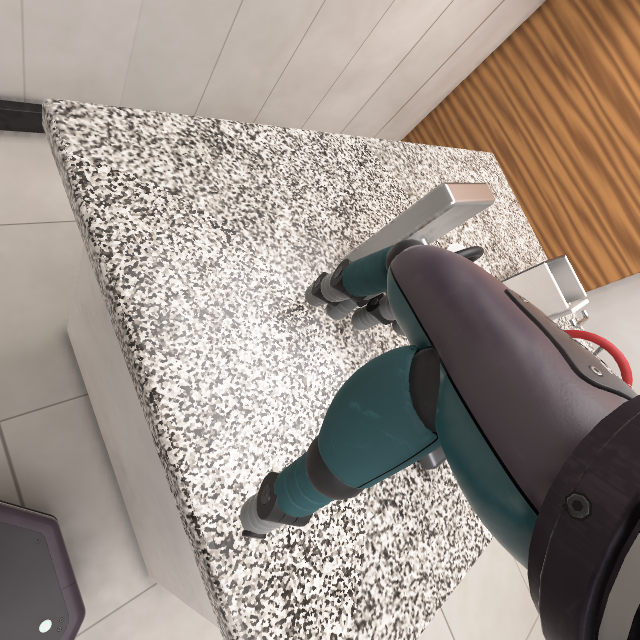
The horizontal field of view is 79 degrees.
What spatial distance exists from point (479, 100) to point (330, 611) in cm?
250.3

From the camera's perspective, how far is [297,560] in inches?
19.80

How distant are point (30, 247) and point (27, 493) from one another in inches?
29.45

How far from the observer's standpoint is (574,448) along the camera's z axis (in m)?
0.067

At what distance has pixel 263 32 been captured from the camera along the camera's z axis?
1410 millimetres

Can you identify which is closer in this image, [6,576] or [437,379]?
[437,379]

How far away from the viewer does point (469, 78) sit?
7.199ft

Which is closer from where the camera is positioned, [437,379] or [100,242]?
[437,379]

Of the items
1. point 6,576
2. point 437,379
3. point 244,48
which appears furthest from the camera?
point 244,48

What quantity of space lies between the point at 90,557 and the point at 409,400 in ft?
4.376

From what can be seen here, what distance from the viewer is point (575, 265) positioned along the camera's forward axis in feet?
6.624

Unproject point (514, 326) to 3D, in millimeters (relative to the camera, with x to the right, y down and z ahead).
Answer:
(45, 2, 90)

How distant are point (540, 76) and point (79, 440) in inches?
100.67

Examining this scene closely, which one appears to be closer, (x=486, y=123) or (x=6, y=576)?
(x=6, y=576)

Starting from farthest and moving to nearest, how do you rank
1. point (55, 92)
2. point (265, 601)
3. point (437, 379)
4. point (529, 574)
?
point (55, 92) → point (265, 601) → point (437, 379) → point (529, 574)

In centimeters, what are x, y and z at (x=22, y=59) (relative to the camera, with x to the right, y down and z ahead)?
(-90.4, -79.2, 116.7)

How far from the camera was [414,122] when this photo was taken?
96.41 inches

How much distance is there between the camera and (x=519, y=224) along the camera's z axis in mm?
1322

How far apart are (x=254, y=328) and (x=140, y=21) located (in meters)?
1.219

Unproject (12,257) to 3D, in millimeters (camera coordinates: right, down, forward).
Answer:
(-966, -196, 1206)

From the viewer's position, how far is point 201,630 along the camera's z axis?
1149 millimetres

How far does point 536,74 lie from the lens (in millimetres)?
1956

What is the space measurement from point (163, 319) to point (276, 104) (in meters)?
1.627
